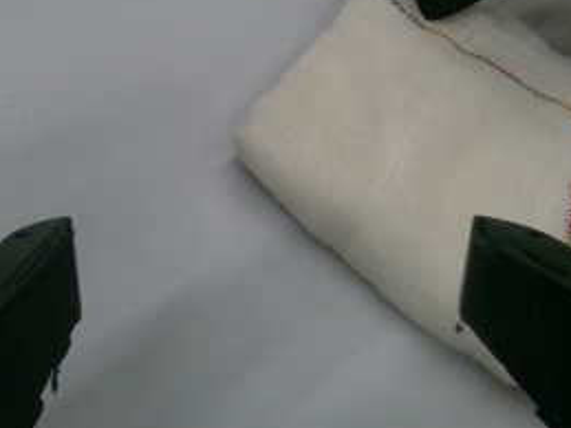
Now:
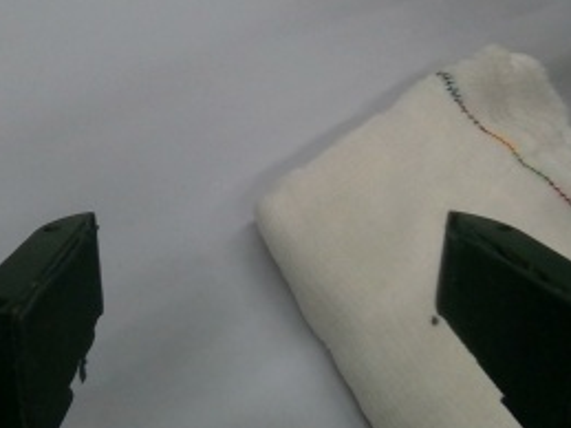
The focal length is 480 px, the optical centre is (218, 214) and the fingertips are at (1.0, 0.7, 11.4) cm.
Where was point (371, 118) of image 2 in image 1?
[318, 36]
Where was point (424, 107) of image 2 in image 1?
[365, 16]
